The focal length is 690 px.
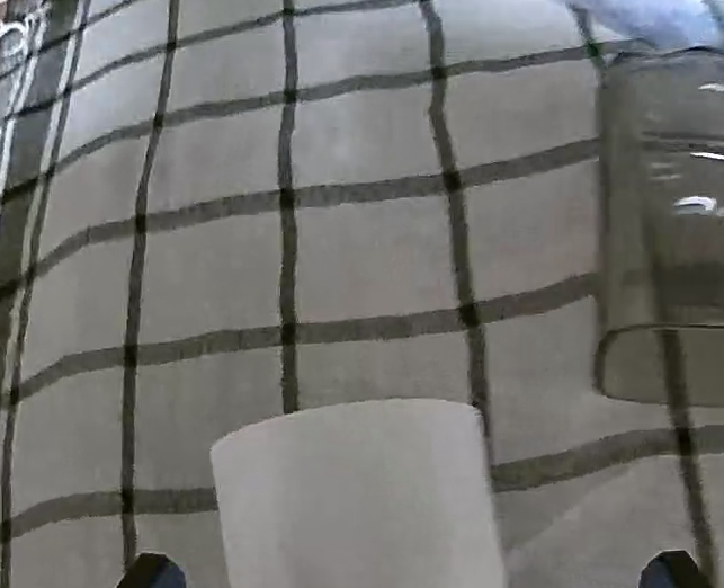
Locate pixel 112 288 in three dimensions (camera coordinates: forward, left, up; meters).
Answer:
(0.258, 0.097, 0.004)

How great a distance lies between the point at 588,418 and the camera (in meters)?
0.192

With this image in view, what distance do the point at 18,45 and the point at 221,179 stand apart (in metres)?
0.216

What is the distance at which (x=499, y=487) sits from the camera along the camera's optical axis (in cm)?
19.0

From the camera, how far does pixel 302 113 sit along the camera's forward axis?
0.891 ft

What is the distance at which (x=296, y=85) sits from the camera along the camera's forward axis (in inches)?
10.99

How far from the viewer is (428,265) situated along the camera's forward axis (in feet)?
0.747

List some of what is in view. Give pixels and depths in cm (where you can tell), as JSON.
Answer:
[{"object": "checked cloth", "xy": [287, 165], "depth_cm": 26.1}, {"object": "smoky clear cup", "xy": [717, 245]}, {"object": "white cup", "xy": [360, 555]}]

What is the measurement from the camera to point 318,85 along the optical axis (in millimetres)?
276

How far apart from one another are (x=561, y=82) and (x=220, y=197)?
0.448 ft

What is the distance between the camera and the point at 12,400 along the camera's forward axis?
25.2 centimetres

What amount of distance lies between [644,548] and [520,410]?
0.179 ft

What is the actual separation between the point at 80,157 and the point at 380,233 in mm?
155

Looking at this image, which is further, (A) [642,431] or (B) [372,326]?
(B) [372,326]

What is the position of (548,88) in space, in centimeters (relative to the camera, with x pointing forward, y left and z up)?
(24.7, -6.9, 7.9)

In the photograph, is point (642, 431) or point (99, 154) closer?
point (642, 431)

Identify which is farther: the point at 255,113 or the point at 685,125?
the point at 255,113

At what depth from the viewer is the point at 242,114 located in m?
0.280
